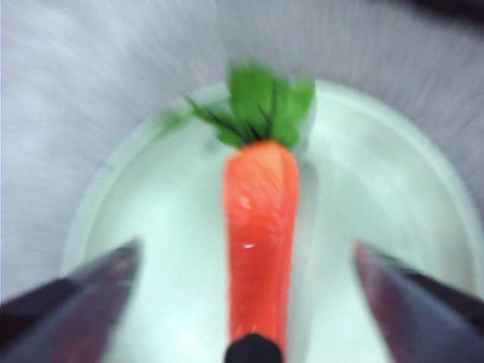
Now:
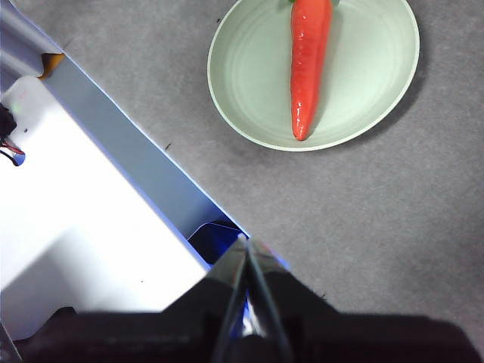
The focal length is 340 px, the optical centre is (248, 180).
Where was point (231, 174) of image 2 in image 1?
out of view
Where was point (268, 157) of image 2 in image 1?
out of view
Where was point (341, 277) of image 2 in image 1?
out of view
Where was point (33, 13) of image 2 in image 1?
out of view
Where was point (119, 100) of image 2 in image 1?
out of view
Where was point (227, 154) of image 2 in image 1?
out of view
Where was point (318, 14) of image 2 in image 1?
[273, 200]
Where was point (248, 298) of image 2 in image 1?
on the gripper
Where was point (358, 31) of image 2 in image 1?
[350, 206]
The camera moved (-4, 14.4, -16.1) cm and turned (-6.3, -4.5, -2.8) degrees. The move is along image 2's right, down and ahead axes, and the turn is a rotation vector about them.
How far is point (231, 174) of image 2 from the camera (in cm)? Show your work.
Same point in image 1: out of view, so can't triangulate
Depth: about 34.1 cm
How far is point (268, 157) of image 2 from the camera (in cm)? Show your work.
Same point in image 1: out of view, so can't triangulate
Depth: about 33.5 cm
